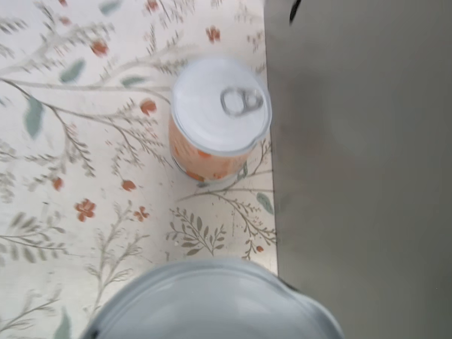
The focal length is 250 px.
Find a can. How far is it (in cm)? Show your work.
Position in the image: (219, 123)
Endpoints: (171, 115), (269, 125)
Apparent span = sqrt((269 - 171)^2 + (125 - 115)^2) = 99 px
True span: about 7.2 cm
Depth = focal length * true span / apparent span = 250 * 7.2 / 99 = 18.2 cm
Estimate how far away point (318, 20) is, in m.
0.18
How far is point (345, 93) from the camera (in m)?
0.15
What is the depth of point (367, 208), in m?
0.13
